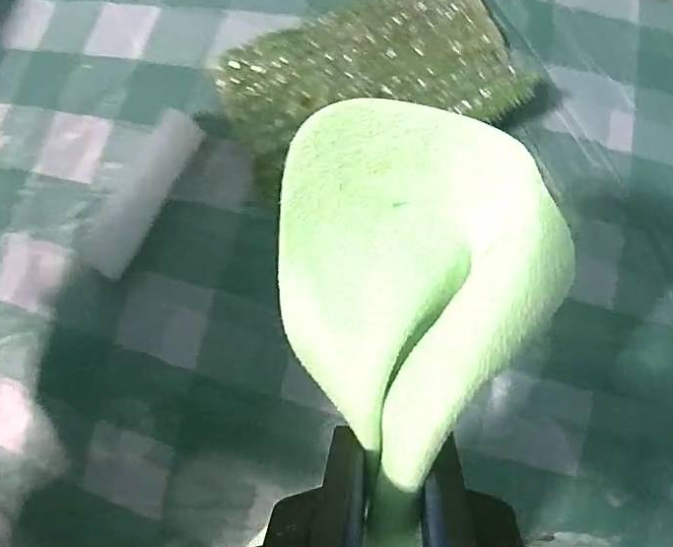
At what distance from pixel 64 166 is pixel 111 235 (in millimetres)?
50

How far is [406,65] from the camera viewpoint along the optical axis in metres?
0.21

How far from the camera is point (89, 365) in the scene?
0.23 meters

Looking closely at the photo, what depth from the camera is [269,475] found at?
204 millimetres

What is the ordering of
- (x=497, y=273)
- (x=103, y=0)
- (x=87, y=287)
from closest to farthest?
(x=497, y=273) < (x=87, y=287) < (x=103, y=0)

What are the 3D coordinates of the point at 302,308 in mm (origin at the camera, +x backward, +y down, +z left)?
(-110, 6, 6)

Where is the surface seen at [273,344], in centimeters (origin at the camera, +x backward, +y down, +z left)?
(-21.2, 2.5, 2.2)

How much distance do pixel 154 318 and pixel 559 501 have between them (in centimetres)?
16.0

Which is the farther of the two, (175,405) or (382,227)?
(175,405)

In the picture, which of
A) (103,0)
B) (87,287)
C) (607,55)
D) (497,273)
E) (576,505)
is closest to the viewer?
(497,273)

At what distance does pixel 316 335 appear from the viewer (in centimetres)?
11.0

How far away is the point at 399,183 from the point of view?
10.9 centimetres

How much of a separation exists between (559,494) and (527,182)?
0.12 meters

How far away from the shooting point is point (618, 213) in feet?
0.65

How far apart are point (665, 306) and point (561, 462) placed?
6.5 centimetres

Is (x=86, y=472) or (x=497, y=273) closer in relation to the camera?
(x=497, y=273)

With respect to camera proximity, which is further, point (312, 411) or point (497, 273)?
point (312, 411)

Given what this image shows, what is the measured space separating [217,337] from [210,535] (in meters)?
0.07

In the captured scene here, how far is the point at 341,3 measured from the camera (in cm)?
23.4

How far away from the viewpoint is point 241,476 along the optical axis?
0.20 metres

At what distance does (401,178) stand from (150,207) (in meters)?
0.14

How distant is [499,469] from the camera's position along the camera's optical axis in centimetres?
18.9

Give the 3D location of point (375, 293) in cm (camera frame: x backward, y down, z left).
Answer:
(-10.9, 0.4, -0.7)
